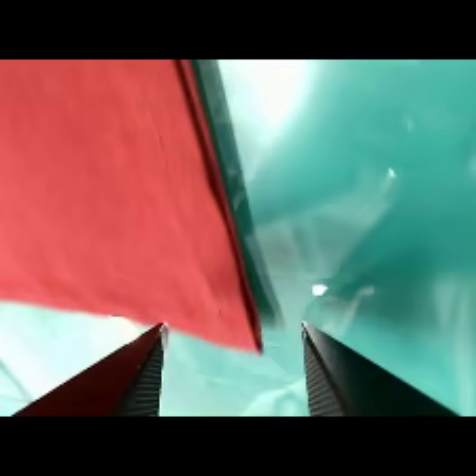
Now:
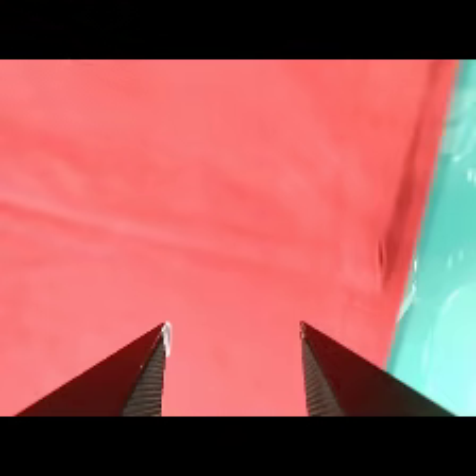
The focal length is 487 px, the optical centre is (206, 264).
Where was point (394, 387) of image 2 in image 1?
on the gripper
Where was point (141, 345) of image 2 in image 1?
on the gripper
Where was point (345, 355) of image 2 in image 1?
on the gripper
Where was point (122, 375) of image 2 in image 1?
on the gripper
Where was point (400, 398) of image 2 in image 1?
on the gripper
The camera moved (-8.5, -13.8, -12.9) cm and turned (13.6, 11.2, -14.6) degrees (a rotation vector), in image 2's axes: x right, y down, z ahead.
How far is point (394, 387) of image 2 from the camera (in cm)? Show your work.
Match in image 1: it moves with the camera, so can't triangulate
Depth by eye: about 12.2 cm
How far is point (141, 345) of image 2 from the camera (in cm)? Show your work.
Match in image 1: it moves with the camera, so can't triangulate
Depth by eye: about 14.3 cm
